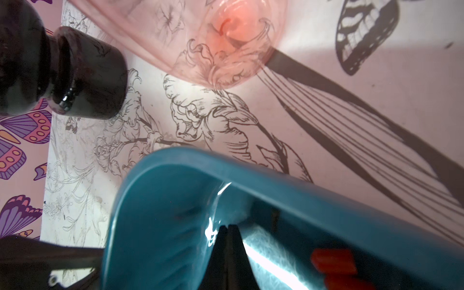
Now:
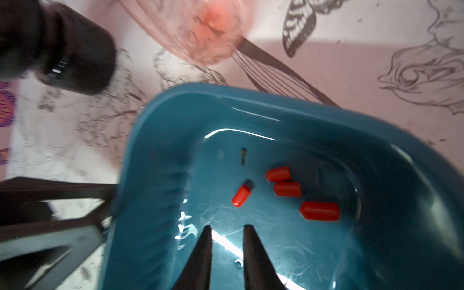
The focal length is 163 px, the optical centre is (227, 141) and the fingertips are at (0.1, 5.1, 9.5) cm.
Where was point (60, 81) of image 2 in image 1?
[71, 110]
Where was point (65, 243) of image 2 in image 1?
out of view
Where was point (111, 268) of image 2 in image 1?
out of view
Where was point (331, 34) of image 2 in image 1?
[431, 33]
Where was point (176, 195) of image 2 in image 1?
[187, 254]
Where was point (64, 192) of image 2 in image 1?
[50, 265]
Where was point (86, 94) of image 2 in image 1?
[100, 119]
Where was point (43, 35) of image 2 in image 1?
[48, 63]
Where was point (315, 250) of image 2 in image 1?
out of view
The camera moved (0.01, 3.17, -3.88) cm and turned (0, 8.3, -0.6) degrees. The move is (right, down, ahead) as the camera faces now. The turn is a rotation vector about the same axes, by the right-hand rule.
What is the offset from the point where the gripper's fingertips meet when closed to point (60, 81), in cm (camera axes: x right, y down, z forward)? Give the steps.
Match in image 1: (71, 110)
Lens distortion: small
Corrected for the turn = (71, 110) rotated by (0, -8.3, 0.6) degrees = (18, 103)
Parallax in x = 18 - 60 = -42 px
Pixels from centre = 18 - 227 = -209 px
Depth = (focal length * move right - pixels from centre * move ahead) / parallax = (163 * 0.01 - (-209) * (-3.88)) / (-42) = (1.63 - 810.92) / (-42) = -809.29 / (-42) = 19.3 cm
Right of the camera: about -19.8 cm
Down from the camera: about -6.6 cm
Offset = (right, down, depth) - fingertips = (-19.8, -6.6, 19.3) - (0.1, 5.1, 9.5) = (-19.9, -11.7, 9.8) cm
If I closed now, would that point be between the fingertips? no
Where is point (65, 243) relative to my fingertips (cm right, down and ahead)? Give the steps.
Match in image 1: out of view, so can't triangulate
Depth by eye: about 8.8 cm
Right of the camera: about -8.8 cm
Down from the camera: about 5.1 cm
Offset = (right, down, depth) - fingertips = (-8.8, 5.1, 8.8) - (0.1, 5.1, 9.5) = (-8.9, 0.0, -0.7) cm
If I closed now, would that point be between the fingertips? no
